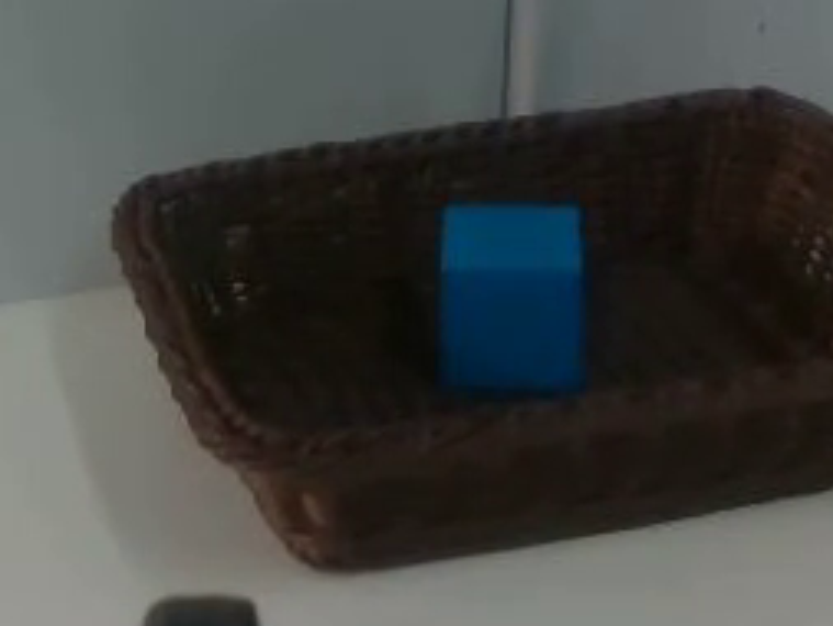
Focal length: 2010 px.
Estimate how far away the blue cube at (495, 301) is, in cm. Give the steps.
True span ≈ 5.0 cm
Edges: (439, 301), (584, 301)
Span in pixels = 584 - 439 = 145 px
Depth = focal length × true span / span in pixels = 2010 × 5.0 / 145 = 69.3 cm
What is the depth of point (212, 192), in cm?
76.8
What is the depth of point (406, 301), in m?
0.79
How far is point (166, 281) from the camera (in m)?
0.71
